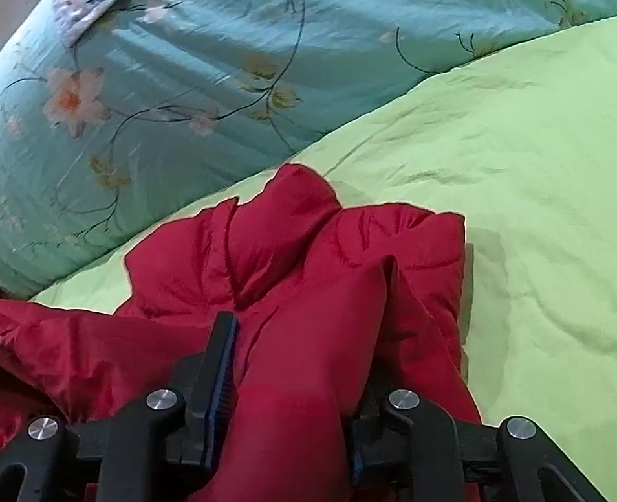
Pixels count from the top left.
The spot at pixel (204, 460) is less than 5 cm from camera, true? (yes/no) No.
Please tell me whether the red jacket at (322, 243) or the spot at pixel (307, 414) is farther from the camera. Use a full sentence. As for the red jacket at (322, 243) and the spot at pixel (307, 414), the farther away is the red jacket at (322, 243).
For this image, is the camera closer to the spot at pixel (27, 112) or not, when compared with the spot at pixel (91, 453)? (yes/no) No.
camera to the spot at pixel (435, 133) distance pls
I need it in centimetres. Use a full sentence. The range from the camera to the spot at pixel (435, 133) is 37.2 cm.
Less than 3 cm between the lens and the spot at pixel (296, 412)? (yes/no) No.
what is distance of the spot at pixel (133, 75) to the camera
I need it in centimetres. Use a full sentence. The z-distance from the camera to the spot at pixel (133, 75) is 40.3 cm.
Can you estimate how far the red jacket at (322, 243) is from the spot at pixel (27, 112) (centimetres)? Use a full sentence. Measured in 3D, the distance from the spot at pixel (27, 112) to the red jacket at (322, 243) is 44.5 cm.
